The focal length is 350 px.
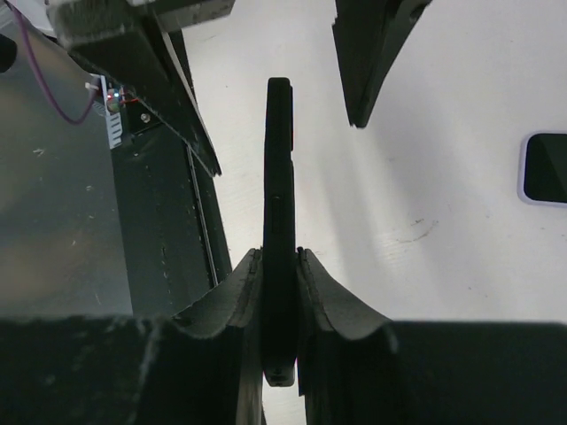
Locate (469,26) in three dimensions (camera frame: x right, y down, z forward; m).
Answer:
(0.211, -0.217, 0.391)

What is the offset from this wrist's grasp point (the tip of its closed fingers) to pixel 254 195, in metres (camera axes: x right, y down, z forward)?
(-0.037, -0.043, 0.297)

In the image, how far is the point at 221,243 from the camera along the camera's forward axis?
45.4 centimetres

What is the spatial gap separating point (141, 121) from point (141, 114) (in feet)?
0.037

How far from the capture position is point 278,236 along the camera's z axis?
13.2 centimetres

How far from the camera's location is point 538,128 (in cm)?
35.5

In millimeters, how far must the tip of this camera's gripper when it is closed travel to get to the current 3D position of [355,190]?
273

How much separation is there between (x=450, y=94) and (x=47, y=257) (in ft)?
2.052

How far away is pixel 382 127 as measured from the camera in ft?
1.330

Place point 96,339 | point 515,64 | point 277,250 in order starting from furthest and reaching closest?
point 515,64 > point 277,250 > point 96,339

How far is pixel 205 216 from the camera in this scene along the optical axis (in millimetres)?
469

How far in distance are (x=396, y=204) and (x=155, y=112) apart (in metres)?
0.301

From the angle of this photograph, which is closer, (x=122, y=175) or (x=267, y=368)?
(x=267, y=368)

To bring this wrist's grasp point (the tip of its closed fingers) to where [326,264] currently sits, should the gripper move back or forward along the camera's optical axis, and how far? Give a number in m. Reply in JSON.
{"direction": "forward", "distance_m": 0.254}

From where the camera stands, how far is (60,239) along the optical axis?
54.4cm

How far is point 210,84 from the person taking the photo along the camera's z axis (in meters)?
0.494

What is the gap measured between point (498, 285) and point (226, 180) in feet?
1.111

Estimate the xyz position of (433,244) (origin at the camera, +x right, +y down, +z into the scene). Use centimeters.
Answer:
(16.1, 3.2, 37.1)

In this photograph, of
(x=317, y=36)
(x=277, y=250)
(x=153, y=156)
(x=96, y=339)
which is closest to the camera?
(x=96, y=339)

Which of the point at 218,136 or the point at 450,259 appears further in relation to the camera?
the point at 218,136

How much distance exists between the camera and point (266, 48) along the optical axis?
1.546ft

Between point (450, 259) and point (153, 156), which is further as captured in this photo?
point (153, 156)

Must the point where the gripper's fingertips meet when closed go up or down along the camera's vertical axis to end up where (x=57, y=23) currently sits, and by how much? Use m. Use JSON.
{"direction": "up", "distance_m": 0.073}

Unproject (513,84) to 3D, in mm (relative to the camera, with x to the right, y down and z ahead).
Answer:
(246, -141, 368)

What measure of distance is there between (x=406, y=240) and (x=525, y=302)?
0.417 ft

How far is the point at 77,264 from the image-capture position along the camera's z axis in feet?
1.723

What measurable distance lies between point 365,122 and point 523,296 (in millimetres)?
266
